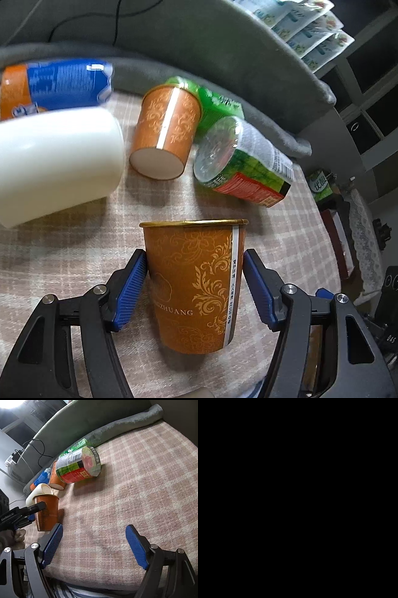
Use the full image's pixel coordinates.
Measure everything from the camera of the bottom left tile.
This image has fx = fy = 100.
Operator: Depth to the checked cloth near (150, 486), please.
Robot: 0.158m
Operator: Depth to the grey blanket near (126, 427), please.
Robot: 0.256m
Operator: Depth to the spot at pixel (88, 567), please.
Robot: 0.147m
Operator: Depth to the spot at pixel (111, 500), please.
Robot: 0.191m
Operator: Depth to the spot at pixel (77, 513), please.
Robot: 0.226m
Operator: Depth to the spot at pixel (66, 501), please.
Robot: 0.278m
